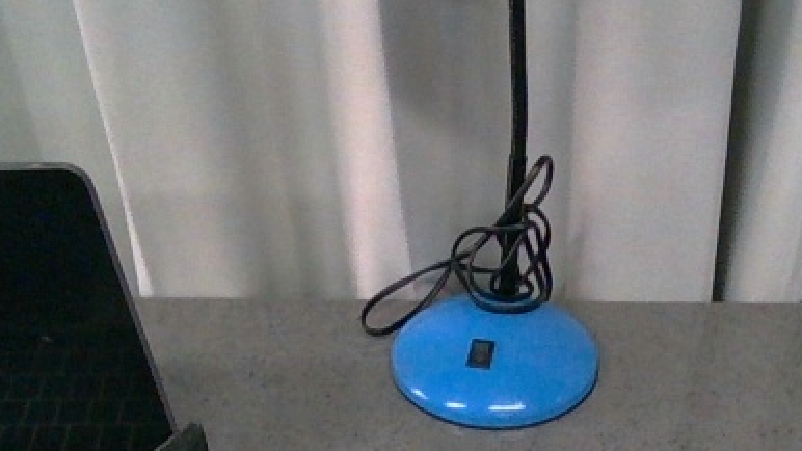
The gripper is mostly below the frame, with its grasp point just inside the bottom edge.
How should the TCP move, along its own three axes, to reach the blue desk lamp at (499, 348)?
Right: 0.012m, down: 0.242m, forward: 0.356m
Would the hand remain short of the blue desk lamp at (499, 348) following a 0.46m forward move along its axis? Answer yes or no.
No
